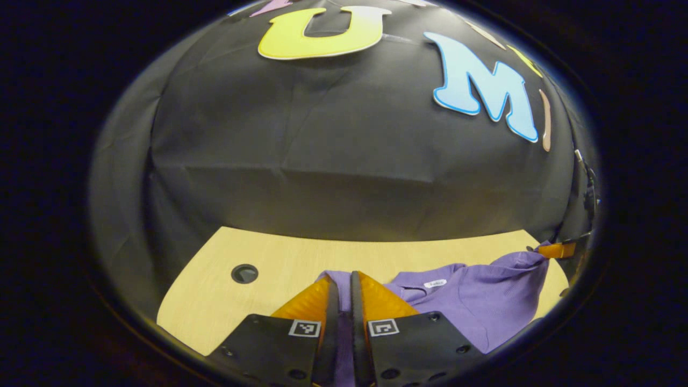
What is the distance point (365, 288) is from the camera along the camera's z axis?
10.7 centimetres

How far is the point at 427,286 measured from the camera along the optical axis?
10.49 inches

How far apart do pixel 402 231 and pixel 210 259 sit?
1.521ft

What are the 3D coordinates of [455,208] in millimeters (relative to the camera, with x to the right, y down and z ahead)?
(289, 35, 378)

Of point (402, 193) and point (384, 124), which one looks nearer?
point (384, 124)

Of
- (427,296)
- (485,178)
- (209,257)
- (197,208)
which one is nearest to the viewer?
(427,296)

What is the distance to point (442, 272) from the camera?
0.985 ft

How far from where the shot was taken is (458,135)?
0.972 feet

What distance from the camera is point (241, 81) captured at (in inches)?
10.67

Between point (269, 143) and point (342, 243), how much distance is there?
308 millimetres

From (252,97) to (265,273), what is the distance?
0.427m

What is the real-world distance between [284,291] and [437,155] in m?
0.427

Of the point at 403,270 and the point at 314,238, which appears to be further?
the point at 314,238

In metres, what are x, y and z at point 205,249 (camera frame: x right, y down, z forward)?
(-0.324, 0.138, 0.286)

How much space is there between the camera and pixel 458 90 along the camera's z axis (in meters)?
0.247

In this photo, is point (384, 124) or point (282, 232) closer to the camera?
point (384, 124)

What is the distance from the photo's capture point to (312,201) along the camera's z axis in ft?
1.223

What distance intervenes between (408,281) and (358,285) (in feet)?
0.767

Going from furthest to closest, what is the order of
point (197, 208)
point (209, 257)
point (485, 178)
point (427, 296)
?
point (197, 208) > point (485, 178) > point (209, 257) > point (427, 296)

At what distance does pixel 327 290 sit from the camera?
0.348ft

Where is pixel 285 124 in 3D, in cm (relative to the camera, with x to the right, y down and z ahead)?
(-12.0, -17.0, 31.1)

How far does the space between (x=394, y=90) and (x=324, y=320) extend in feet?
1.319

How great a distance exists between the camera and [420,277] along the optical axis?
0.293 metres
